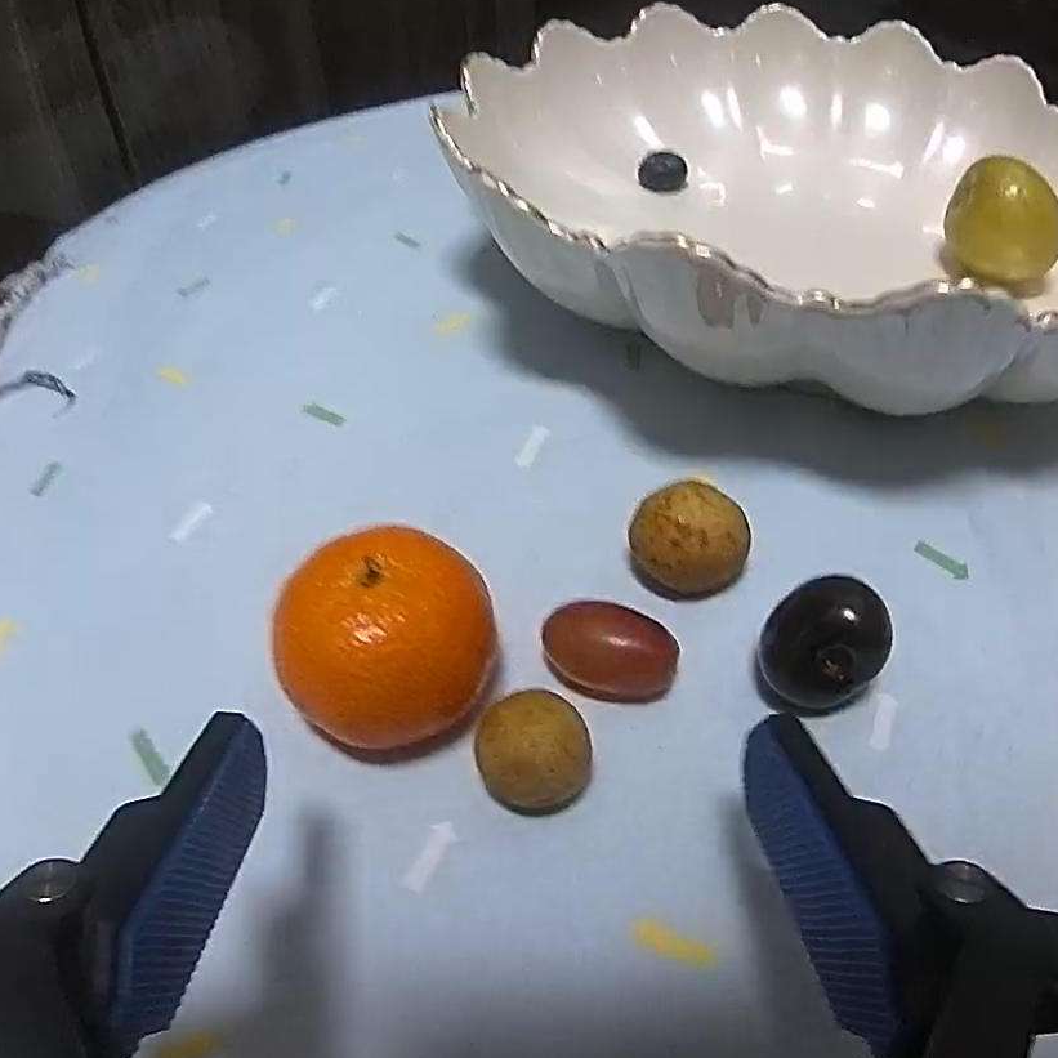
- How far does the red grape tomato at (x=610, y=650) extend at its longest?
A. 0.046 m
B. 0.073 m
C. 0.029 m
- C.
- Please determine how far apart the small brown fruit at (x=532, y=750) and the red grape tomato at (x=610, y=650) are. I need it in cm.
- 2.9 cm
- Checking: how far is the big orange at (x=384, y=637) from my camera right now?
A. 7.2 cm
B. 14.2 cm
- B.
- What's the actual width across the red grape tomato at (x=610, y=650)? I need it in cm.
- 2.0 cm
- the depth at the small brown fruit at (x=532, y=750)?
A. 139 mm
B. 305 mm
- A.
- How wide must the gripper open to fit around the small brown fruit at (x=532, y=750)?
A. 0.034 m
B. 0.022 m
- B.
